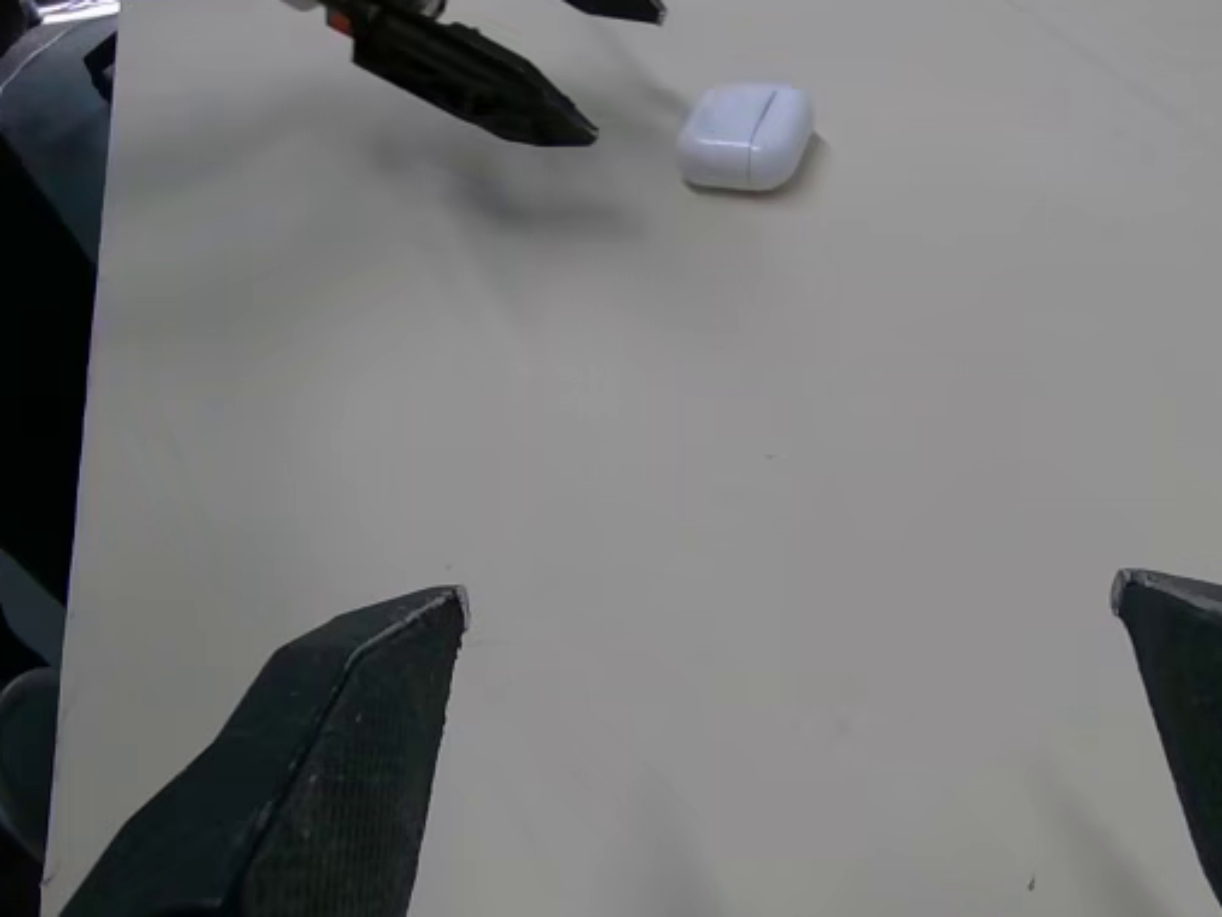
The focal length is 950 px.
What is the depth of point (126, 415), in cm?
27.8
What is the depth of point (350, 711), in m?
0.072
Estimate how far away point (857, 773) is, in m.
0.191
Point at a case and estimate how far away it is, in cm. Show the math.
Pixel: (744, 135)
Opposite edges: (679, 138), (811, 138)
Apparent size = 811 − 679 = 132 px
True size ≈ 4.6 cm
Distance from the camera = focal length × true size ÷ apparent size = 950 × 4.6 ÷ 132 = 33.1 cm
